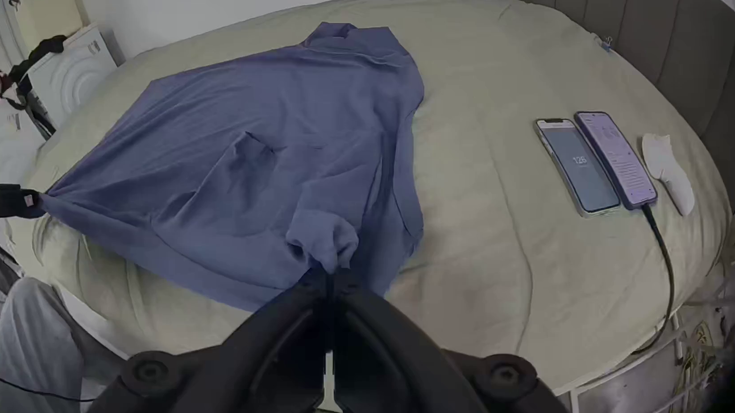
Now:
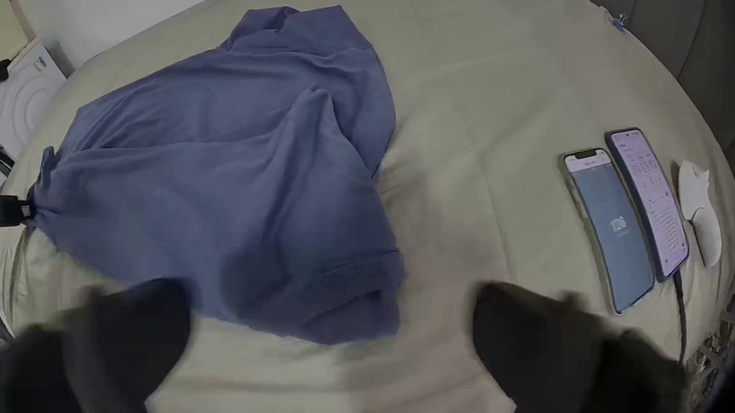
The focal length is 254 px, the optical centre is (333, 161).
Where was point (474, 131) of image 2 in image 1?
[475, 102]
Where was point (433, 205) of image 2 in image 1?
[448, 134]
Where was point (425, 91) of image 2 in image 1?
[445, 81]
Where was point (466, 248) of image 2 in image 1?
[469, 156]
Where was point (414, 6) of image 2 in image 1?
[441, 31]
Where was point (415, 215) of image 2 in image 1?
[437, 138]
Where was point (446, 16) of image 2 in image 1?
[464, 39]
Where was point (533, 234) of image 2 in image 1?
[513, 155]
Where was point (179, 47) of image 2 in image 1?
[253, 44]
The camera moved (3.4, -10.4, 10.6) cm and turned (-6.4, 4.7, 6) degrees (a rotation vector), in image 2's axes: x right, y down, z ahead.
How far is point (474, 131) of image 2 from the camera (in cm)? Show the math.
Match in image 1: (475, 102)
Lens distortion: too large to triangulate
Depth ≈ 19.4 cm
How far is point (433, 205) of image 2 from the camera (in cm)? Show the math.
Match in image 1: (448, 134)
Lens distortion: too large to triangulate
Depth ≈ 16.7 cm
